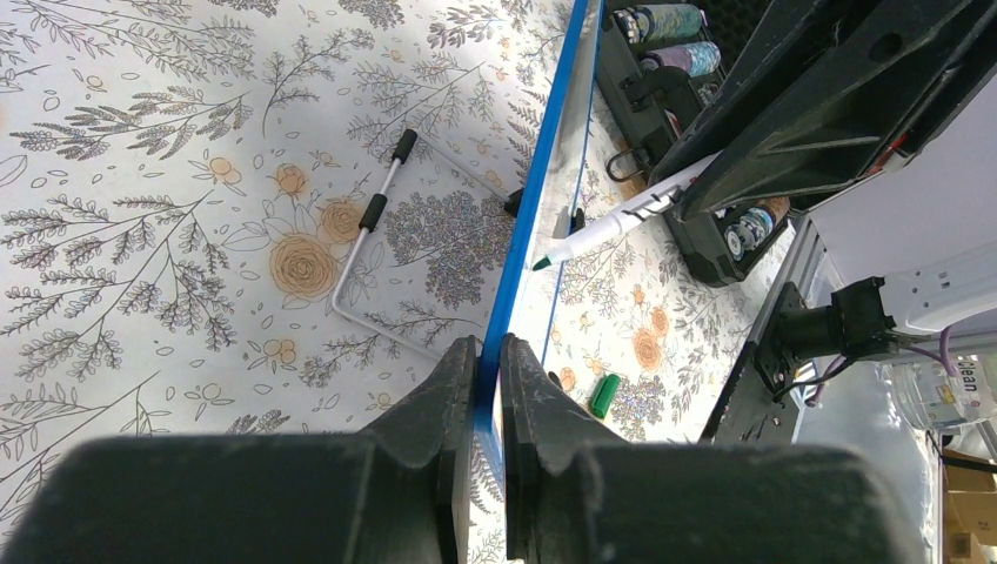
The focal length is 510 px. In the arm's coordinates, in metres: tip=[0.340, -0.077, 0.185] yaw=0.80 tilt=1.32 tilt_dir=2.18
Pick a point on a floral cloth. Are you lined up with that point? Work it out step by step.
Floral cloth: pixel (206, 118)
Where the gripper would land if lowered straight down: (308, 413)
Offset right in the picture ≈ -0.083 m
Offset up in the picture ≈ 0.157 m
Picture right, in the arm's axes = (cos(yaw), sin(yaw)) = (cos(0.80), sin(0.80)) = (0.697, 0.717)
Picture up, in the arm's axes = (-sin(yaw), cos(yaw)) = (-0.717, 0.697)
Move = offset right × picture right + offset up × picture up = -0.083 × (0.697, 0.717) + 0.157 × (-0.717, 0.697) = (-0.170, 0.050) m
New position = tip + move = (0.340, -0.077) + (-0.170, 0.050) = (0.170, -0.027) m
Distance to move = √((-0.170)² + 0.050²) = 0.177 m
Lined up (within 0.02 m)? 0.177 ≥ 0.02, so no
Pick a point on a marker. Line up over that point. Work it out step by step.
Marker: pixel (649, 205)
Where the gripper would land if lowered straight down: (308, 413)
Offset right in the picture ≈ 0.057 m
Offset up in the picture ≈ 0.061 m
Picture right, in the arm's axes = (cos(yaw), sin(yaw)) = (cos(0.80), sin(0.80)) = (0.697, 0.717)
Picture up, in the arm's axes = (-sin(yaw), cos(yaw)) = (-0.717, 0.697)
Move = offset right × picture right + offset up × picture up = 0.057 × (0.697, 0.717) + 0.061 × (-0.717, 0.697) = (-0.004, 0.083) m
New position = tip + move = (0.340, -0.077) + (-0.004, 0.083) = (0.336, 0.006) m
Distance to move = √((-0.004)² + 0.083²) = 0.083 m
Lined up already (within 0.02 m)? 0.083 ≥ 0.02, so no
